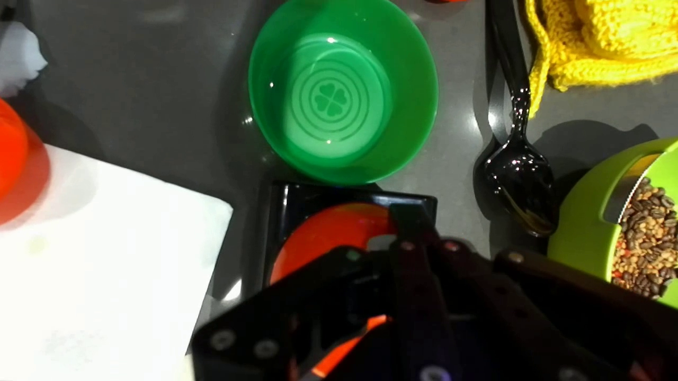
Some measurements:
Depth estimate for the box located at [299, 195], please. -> approximately 0.203m
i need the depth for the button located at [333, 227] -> approximately 0.181m
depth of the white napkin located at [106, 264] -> approximately 0.245m
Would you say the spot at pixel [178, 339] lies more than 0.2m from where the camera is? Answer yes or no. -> yes
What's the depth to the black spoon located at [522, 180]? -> approximately 0.299m
